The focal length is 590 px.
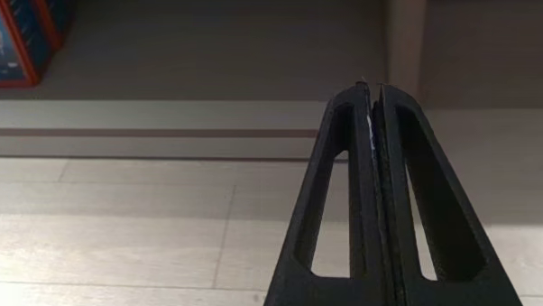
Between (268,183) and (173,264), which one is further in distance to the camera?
(268,183)

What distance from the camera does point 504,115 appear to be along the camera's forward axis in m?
1.039

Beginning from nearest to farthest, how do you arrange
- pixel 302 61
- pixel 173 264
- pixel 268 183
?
pixel 173 264
pixel 268 183
pixel 302 61

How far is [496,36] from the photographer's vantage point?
118.8 centimetres

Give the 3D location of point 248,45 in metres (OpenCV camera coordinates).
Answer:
(-0.042, -0.210, 1.135)

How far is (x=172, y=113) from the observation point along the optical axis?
3.392 feet

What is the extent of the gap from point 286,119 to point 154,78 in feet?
0.898

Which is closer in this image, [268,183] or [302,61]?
[268,183]

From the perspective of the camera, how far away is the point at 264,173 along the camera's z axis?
101.0 centimetres

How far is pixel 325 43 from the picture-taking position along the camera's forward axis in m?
1.117

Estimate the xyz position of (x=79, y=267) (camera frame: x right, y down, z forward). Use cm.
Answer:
(-28.7, 17.2, 92.0)

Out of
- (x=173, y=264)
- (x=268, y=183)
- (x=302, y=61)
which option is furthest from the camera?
(x=302, y=61)

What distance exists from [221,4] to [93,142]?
1.333 feet

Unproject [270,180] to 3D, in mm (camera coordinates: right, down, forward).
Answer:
(0, 45, 996)

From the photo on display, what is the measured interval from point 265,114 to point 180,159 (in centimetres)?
17.3

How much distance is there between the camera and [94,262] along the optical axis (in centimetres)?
92.5

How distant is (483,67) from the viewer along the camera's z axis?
1133 mm

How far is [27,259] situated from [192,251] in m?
0.256

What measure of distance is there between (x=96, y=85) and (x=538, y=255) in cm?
81.2

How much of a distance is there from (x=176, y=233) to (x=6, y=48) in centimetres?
45.8

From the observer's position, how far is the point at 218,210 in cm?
96.7

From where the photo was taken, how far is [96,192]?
101.7 centimetres
